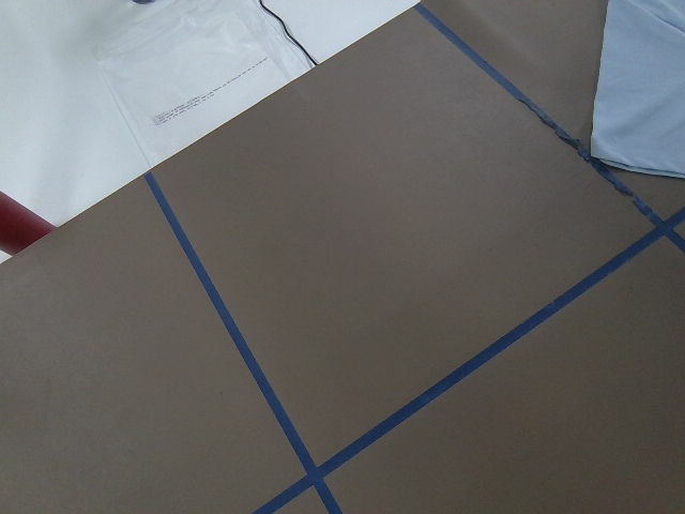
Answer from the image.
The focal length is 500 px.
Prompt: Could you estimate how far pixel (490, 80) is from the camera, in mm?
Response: 574 millimetres.

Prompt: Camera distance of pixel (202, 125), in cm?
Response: 75.2 centimetres.

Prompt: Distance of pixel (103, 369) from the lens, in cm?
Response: 51.4 centimetres.

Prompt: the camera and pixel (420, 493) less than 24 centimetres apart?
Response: No.

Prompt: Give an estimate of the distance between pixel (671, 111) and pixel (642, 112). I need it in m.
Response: 0.029 metres.

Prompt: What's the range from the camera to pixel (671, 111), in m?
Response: 0.521 metres.

